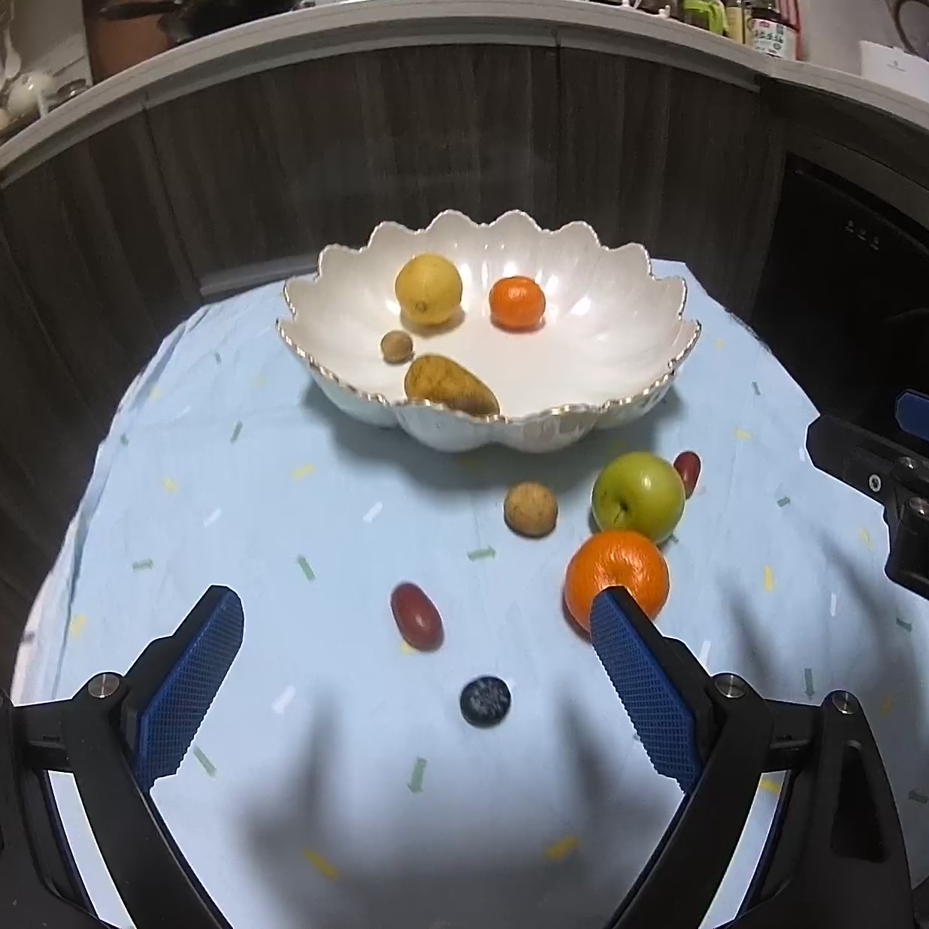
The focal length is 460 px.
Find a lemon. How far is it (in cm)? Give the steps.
Pixel: (428, 282)
Opposite edges: (394, 289), (461, 289)
Apparent span = 461 - 394 = 67 px
Actual span: about 5.1 cm
Distance = focal length * actual span / apparent span = 460 * 5.1 / 67 = 35.0 cm
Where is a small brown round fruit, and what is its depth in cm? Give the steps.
Pixel: (532, 509)
Opposite edges: (531, 482), (531, 537)
Apparent span = 537 - 482 = 55 px
Actual span: about 2.7 cm
Distance = focal length * actual span / apparent span = 460 * 2.7 / 55 = 22.6 cm
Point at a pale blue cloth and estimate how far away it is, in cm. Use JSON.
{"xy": [231, 476], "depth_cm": 27.2}
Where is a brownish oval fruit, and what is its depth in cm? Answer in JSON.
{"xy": [419, 621], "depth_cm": 18.9}
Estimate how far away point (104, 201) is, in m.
0.527
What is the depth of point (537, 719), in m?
0.165
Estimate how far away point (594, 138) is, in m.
0.507
